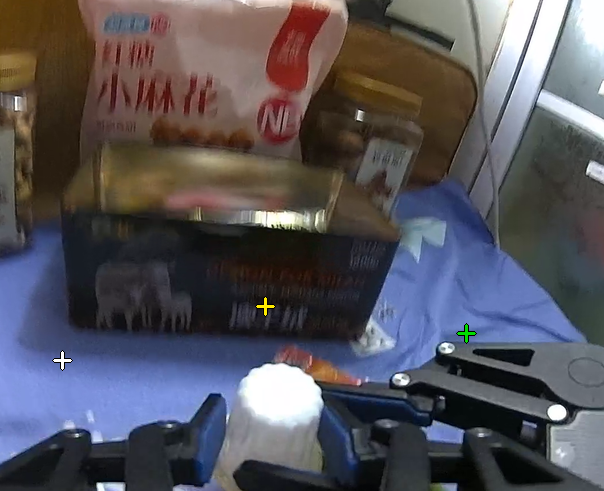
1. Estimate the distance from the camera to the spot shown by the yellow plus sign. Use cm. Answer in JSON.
{"estimate_cm": 26.2}
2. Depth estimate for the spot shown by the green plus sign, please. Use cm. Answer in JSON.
{"estimate_cm": 33.5}
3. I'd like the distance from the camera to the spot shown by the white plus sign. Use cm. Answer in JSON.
{"estimate_cm": 20.8}
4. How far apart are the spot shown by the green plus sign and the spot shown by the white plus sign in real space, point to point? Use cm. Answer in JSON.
{"estimate_cm": 30.4}
